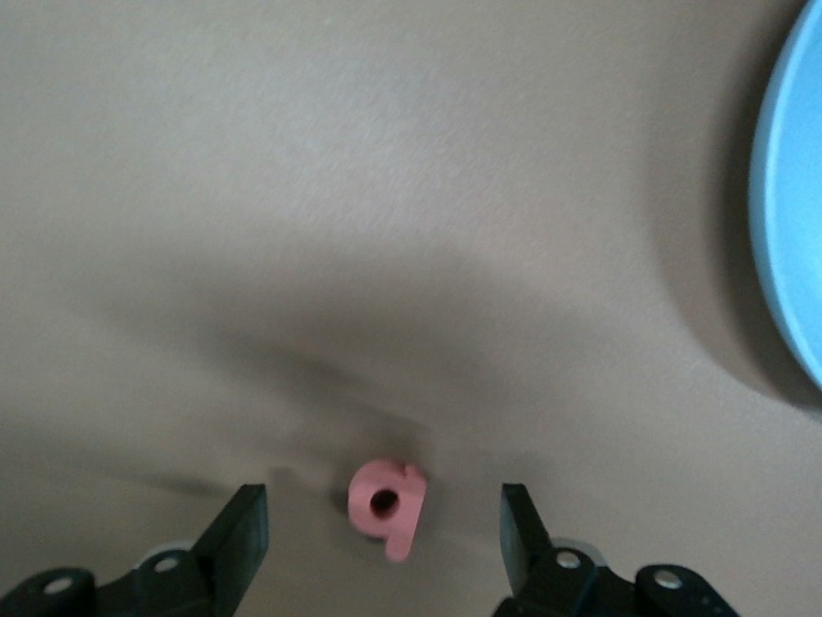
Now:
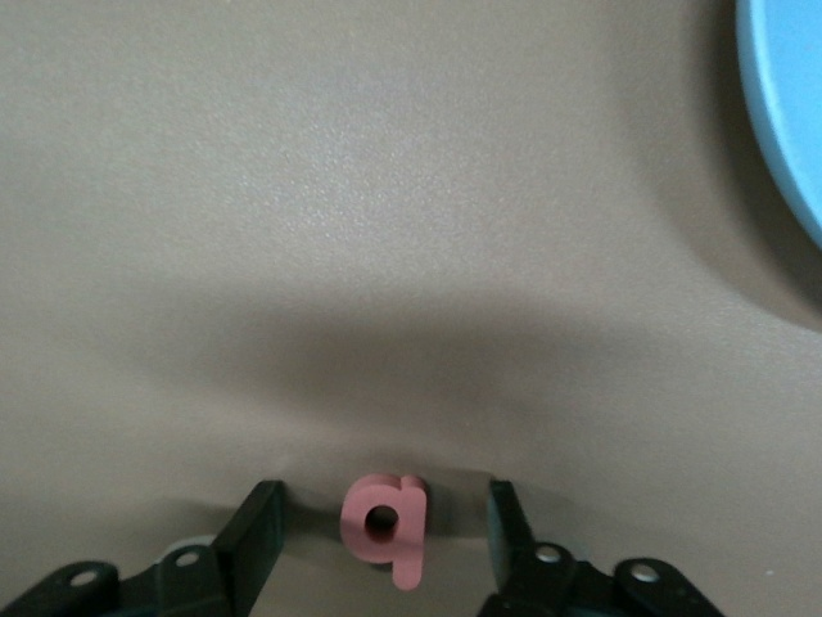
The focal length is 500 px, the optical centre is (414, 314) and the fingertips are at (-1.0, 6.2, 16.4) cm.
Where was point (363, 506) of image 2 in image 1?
[370, 489]
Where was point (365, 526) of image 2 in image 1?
[370, 505]
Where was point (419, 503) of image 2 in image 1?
[420, 489]
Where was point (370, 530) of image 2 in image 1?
[373, 508]
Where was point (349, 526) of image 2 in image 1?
[356, 503]
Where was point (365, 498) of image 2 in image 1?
[371, 481]
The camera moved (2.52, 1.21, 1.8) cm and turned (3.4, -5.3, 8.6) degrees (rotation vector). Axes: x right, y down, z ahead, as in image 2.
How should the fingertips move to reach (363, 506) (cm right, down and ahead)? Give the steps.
In image 1: (370, 489)
Lens distortion: small
Without the rotation = (370, 489) rotated by (-3.4, 5.3, -8.6) degrees = (445, 524)
Shift in x = 445 - 363 = 82 px
Pixels from centre = 445 - 414 = 31 px
Depth = (focal length * move right - pixels from centre * move ahead) / shift = (500 * 2.52 - 31 * 1.8) / 82 = (1260 - 55.8) / 82 = 1204.2 / 82 = 14.7 cm
Right of the camera = (x - centre x) * depth / focal length = (363 - 414) * 14.7 / 500 = -1.5 cm
Down from the camera = (y - centre y) * depth / focal length = (506 - 314) * 14.7 / 500 = 5.6 cm
Offset = (right, down, depth) - fingertips = (-1.5, 5.6, 14.7) - (-1.0, 6.2, 16.4) = (-0.5, -0.6, -1.7) cm
Between the fingers? yes
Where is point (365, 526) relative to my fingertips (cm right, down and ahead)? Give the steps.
In image 1: (370, 505)
Lens distortion: small
Without the rotation = (370, 505) rotated by (-3.4, 5.3, -8.6) degrees = (448, 541)
Shift in x = 448 - 365 = 83 px
Pixels from centre = 448 - 414 = 34 px
Depth = (focal length * move right - pixels from centre * move ahead) / shift = (500 * 2.52 - 34 * 1.8) / 83 = (1260 - 61.2) / 83 = 1198.8 / 83 = 14.4 cm
Right of the camera = (x - centre x) * depth / focal length = (365 - 414) * 14.4 / 500 = -1.4 cm
Down from the camera = (y - centre y) * depth / focal length = (526 - 314) * 14.4 / 500 = 6.1 cm
Offset = (right, down, depth) - fingertips = (-1.4, 6.1, 14.4) - (-1.0, 6.2, 16.4) = (-0.4, -0.1, -2.0) cm
Between the fingers? yes
